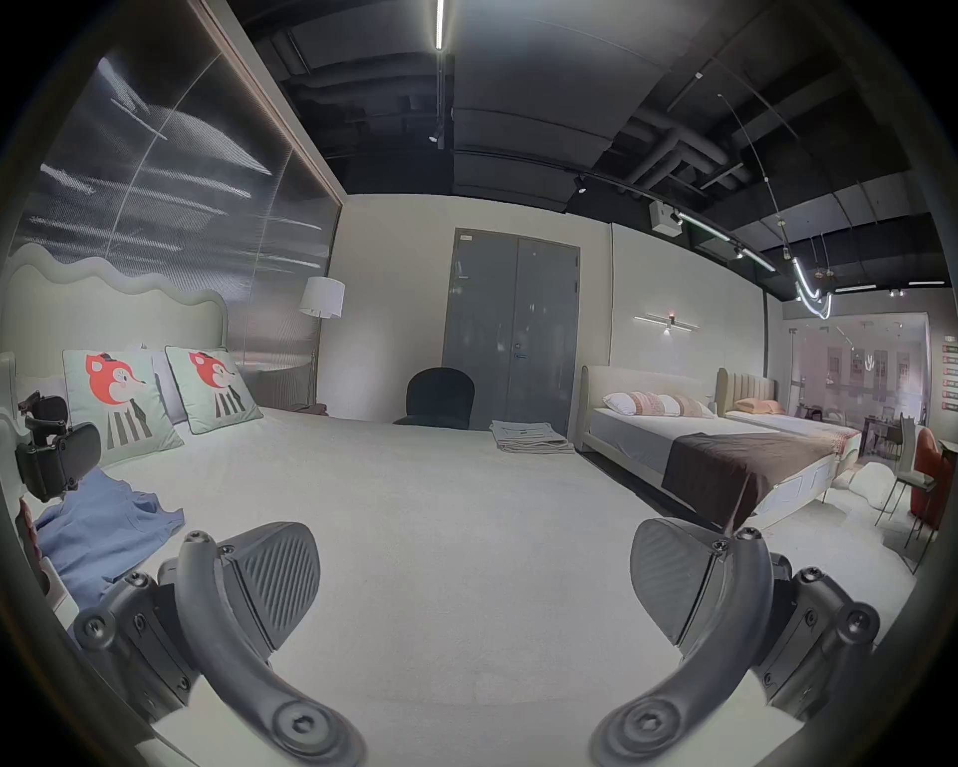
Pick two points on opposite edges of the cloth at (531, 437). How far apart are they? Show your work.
True size ≈ 29.8 cm
Opposite edges: (493, 435), (566, 439)
Size in pixels = √((566 - 493)² + (439 - 435)²) = 73 px
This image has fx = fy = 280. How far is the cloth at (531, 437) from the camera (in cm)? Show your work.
Distance = focal length × true size / size in pixels = 280 × 29.8 / 73 = 114.3 cm
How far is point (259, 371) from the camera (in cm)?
174.0
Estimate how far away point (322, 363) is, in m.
2.668
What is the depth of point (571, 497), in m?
0.672
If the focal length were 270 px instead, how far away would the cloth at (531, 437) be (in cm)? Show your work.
Distance = focal length × true size / size in pixels = 270 × 29.8 / 73 = 110.2 cm
